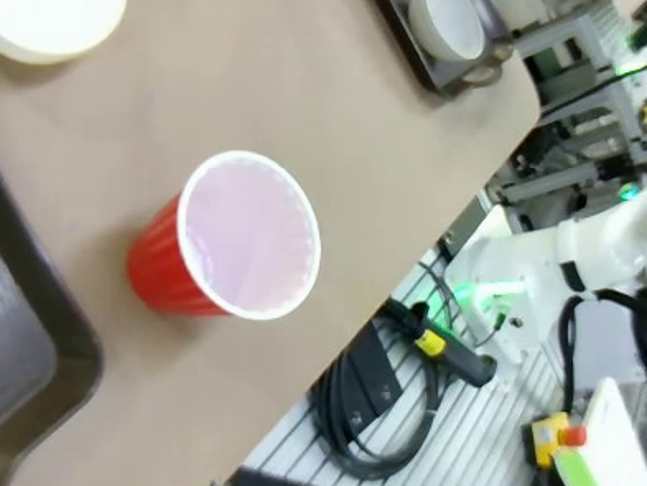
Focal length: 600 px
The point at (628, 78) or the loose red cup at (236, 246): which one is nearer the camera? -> loose red cup at (236, 246)
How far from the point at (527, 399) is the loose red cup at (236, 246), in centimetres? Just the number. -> 75.4
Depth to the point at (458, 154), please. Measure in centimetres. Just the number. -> 70.7
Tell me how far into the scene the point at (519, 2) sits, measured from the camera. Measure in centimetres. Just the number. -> 284.1
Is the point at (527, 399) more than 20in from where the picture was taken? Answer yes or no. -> yes
